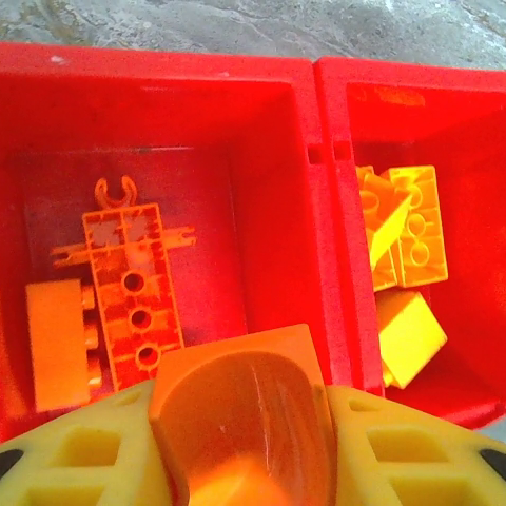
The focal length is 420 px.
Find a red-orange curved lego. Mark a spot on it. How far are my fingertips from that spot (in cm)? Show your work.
Where the fingertips would meet: at (247, 409), depth ≈ 9.3 cm
Red-orange curved lego: at (242, 405), depth ≈ 7.5 cm
Ahead = object depth − fingertip depth = 7.5 − 9.3 = -1.8 cm
Right of the fingertips ≈ -0.1 cm
Down from the fingertips ≈ -0.7 cm
Total distance = √(ahead² + right² + down²) = √((-1.8)² + (-0.1)² + (-0.7)²) = 1.9 cm
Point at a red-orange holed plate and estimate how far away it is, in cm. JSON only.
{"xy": [134, 290], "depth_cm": 17.5}
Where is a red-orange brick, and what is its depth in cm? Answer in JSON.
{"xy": [59, 342], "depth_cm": 15.5}
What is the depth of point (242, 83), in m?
0.138
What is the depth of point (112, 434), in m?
0.067
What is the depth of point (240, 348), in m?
0.076
